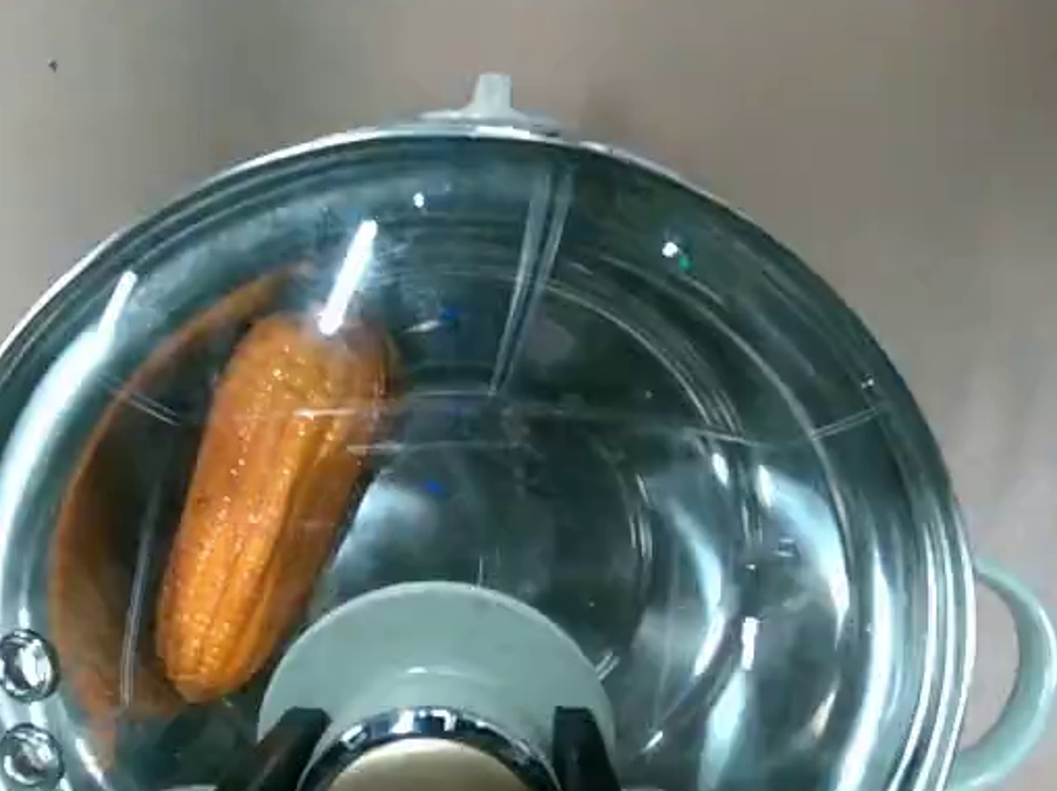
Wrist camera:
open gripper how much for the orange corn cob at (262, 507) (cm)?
A grasp on the orange corn cob at (262, 507) requires a jaw opening of about 4.6cm.

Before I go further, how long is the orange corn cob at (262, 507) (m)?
The span of the orange corn cob at (262, 507) along its longest direction is 0.110m.

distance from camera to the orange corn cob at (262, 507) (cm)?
The orange corn cob at (262, 507) appears at a camera distance of 22.8cm.

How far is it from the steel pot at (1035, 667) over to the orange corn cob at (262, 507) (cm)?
Measured point to point, the steel pot at (1035, 667) and the orange corn cob at (262, 507) are 21.7cm apart.

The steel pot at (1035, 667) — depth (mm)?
The z-distance from the camera to the steel pot at (1035, 667) is 217mm.

